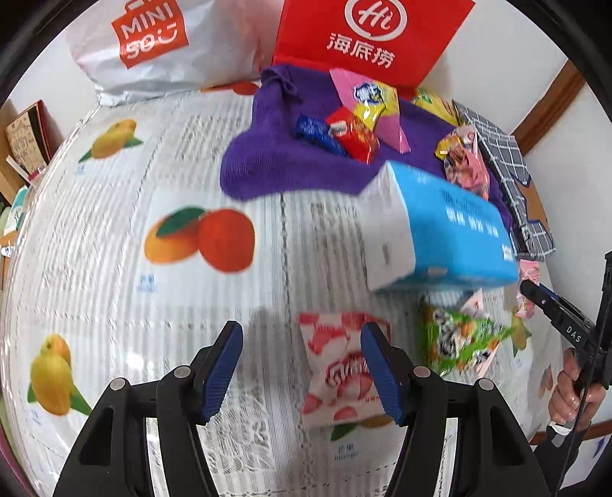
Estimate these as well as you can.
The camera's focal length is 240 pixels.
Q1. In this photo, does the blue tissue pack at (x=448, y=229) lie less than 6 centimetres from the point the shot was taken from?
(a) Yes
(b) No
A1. (b)

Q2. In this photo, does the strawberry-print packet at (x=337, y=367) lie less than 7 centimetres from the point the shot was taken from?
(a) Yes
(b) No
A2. (b)

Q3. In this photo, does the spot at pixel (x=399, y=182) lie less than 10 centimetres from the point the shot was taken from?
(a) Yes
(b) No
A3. (b)

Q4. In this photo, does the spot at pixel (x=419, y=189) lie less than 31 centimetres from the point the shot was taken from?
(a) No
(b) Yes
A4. (b)

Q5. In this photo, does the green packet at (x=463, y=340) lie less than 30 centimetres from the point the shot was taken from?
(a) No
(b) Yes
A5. (b)

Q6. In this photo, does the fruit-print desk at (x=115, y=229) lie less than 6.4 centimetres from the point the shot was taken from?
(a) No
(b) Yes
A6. (a)

